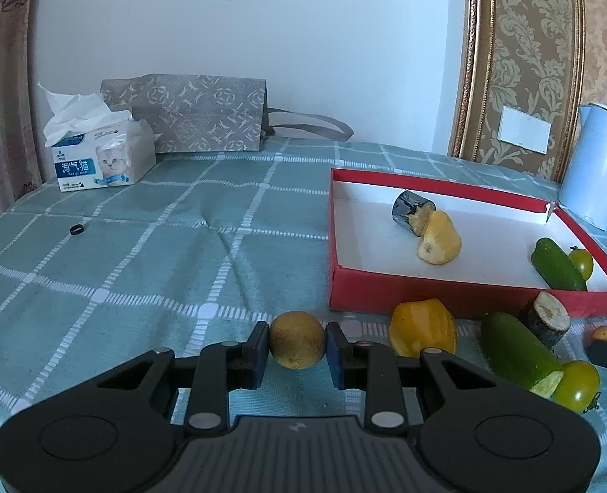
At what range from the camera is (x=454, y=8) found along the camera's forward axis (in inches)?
20.53

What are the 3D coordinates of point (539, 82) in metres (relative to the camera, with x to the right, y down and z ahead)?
(0.604, -0.424, 0.540)

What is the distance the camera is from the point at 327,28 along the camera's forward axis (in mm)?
614

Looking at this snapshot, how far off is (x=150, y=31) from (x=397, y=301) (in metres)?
0.864

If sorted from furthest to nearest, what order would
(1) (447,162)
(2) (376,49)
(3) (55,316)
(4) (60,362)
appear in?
(2) (376,49) → (1) (447,162) → (3) (55,316) → (4) (60,362)

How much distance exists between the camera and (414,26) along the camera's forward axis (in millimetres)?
592

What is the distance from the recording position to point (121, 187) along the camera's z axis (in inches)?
13.97

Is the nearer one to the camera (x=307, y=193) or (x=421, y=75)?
(x=307, y=193)

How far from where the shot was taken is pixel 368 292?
18.4 centimetres

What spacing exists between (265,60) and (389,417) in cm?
78.3

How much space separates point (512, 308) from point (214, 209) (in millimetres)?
282

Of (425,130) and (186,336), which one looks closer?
(186,336)

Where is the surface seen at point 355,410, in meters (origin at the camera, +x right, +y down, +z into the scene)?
(0.026, 0.081, 0.139)

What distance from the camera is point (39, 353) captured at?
0.137 m

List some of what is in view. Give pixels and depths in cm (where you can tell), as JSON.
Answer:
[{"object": "small black ring", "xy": [76, 228]}, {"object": "red tray", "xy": [458, 296], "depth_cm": 17.8}, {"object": "round brown fruit", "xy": [297, 340], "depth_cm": 13.3}, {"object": "grey paper bag", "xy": [200, 113], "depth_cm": 43.9}, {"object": "tissue box", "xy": [102, 159], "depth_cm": 32.8}, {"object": "checked tablecloth", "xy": [154, 269], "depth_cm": 22.0}]

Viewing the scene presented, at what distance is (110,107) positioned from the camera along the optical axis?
36.0 centimetres

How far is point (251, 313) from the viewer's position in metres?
0.190

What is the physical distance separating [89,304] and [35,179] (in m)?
0.991
